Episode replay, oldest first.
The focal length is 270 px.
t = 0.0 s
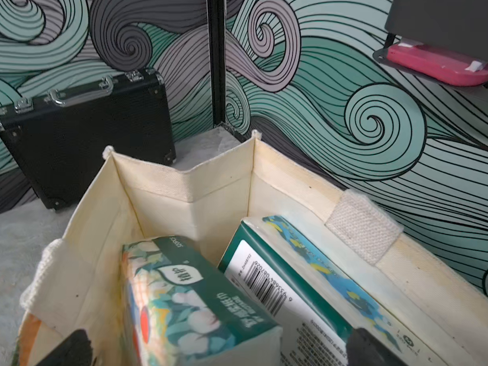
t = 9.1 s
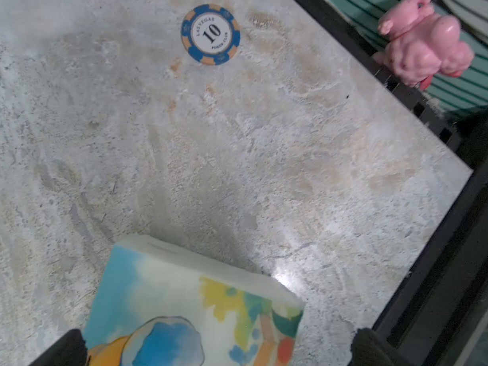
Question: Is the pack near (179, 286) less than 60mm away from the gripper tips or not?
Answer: yes

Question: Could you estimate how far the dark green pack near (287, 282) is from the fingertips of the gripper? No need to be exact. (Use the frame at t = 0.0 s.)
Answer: 91mm

